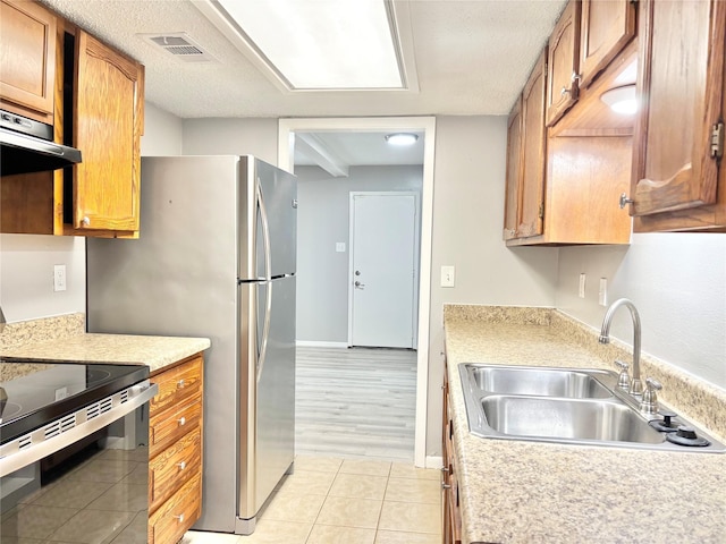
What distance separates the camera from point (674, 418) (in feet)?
4.17

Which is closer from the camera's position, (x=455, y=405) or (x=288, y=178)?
(x=455, y=405)

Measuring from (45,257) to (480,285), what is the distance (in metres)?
2.27

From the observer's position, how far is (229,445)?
2291 millimetres

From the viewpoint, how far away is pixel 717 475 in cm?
96

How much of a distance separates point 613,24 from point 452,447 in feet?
3.82

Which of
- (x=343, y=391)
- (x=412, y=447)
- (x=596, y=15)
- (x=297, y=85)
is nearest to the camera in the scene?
(x=596, y=15)

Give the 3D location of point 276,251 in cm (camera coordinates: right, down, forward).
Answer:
(-44, -11, 253)

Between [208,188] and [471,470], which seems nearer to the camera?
[471,470]

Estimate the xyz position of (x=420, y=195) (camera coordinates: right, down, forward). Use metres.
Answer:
(0.72, -0.96, 6.28)

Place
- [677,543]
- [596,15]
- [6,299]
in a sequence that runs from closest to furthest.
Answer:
[677,543], [596,15], [6,299]

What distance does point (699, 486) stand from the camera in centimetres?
92

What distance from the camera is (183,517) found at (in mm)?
2123

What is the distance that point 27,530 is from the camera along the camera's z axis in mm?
1300

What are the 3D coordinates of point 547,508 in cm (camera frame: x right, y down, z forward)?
(30, 38, 81)

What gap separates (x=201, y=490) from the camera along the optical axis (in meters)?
2.29

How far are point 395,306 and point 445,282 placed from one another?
3360 millimetres

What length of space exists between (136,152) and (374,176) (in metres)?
4.40

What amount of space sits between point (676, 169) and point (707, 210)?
0.34 ft

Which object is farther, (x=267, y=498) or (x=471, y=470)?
(x=267, y=498)

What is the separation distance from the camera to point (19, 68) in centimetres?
159

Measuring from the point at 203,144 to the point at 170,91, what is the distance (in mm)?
604

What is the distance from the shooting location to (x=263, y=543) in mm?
2246
